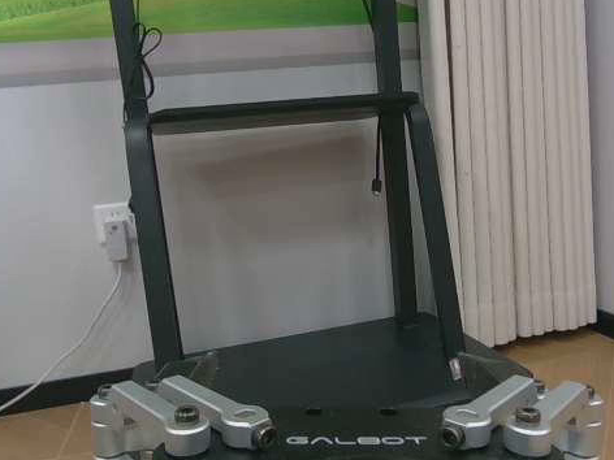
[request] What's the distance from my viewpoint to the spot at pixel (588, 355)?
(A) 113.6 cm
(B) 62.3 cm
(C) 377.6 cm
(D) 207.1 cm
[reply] (A)
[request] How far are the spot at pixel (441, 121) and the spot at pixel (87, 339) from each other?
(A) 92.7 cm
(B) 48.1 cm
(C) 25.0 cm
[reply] (A)
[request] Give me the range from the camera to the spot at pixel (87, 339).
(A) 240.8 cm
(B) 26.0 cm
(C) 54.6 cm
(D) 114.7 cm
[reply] (D)
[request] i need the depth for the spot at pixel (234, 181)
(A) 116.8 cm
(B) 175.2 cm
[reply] (A)
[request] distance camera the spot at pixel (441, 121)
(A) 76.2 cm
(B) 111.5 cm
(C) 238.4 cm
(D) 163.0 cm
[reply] (B)
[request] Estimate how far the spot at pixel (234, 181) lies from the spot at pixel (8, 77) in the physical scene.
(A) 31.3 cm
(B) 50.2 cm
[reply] (B)
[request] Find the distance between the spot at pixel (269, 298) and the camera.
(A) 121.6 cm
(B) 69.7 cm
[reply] (A)
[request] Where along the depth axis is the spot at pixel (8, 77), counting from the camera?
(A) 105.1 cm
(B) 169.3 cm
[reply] (A)
